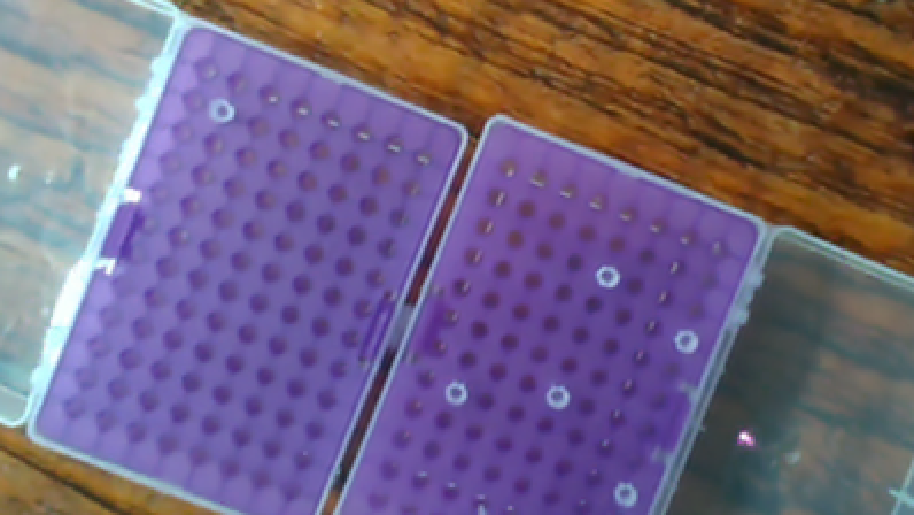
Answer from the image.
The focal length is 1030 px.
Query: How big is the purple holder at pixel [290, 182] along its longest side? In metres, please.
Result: Probably 0.119 m.
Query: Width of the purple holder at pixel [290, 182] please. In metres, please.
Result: Best guess: 0.079 m.
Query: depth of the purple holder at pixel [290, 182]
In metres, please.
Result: I'd estimate 0.279 m.
